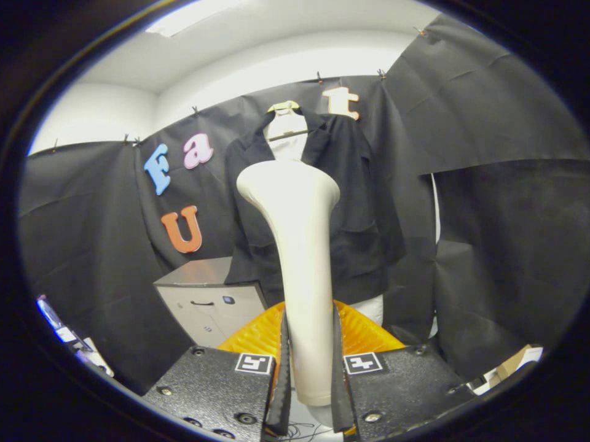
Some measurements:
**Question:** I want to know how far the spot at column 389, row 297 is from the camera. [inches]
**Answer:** 41.1 in

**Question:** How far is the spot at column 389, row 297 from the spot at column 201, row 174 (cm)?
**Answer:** 141.0 cm

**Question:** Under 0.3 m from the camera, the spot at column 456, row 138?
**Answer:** No

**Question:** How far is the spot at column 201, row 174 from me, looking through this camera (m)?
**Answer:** 1.022 m

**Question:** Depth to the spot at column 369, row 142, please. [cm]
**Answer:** 89.9 cm

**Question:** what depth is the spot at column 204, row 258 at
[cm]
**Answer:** 112.8 cm

